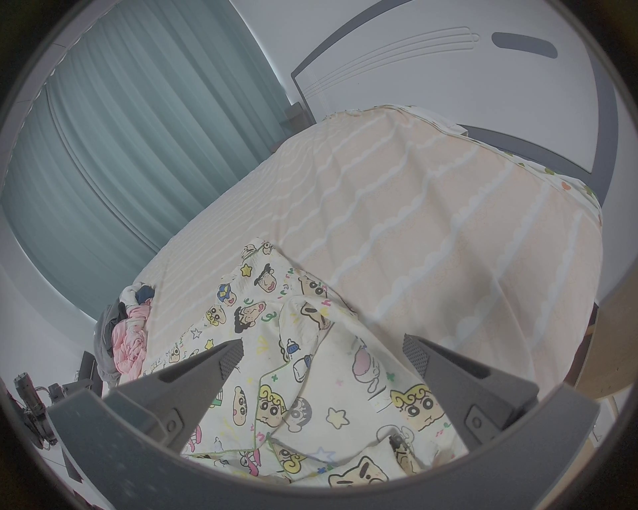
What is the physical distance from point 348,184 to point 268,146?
141.3 cm

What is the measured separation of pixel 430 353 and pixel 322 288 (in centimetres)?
17.2

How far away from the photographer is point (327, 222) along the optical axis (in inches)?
12.11

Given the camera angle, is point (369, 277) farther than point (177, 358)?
No

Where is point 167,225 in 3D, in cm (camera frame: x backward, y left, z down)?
(-118.0, 130.8, -25.3)

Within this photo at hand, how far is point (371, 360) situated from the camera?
15.7cm

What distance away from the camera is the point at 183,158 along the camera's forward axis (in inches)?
39.23

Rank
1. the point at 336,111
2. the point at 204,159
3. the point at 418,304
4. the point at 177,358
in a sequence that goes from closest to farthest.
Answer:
the point at 418,304 < the point at 177,358 < the point at 336,111 < the point at 204,159

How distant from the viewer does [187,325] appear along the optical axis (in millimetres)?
324

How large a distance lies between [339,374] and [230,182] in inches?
60.82

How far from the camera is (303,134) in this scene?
63.1cm

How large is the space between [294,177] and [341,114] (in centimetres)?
39.5

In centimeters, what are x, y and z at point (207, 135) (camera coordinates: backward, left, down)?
(-100.4, 84.2, -91.0)

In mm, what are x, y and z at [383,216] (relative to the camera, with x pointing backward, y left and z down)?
(-238, -95, -55)

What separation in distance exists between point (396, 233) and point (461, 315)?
12.6cm

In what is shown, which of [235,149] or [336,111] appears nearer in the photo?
[336,111]

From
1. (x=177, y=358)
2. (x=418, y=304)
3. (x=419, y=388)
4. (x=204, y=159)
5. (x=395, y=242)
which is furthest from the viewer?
(x=204, y=159)

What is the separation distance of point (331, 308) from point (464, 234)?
0.18 meters

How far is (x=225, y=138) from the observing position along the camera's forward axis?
3.553 feet

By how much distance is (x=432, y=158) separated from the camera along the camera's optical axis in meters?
0.24

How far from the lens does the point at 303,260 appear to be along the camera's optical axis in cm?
29.5

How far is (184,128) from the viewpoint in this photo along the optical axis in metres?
0.88

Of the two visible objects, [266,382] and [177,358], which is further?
[177,358]
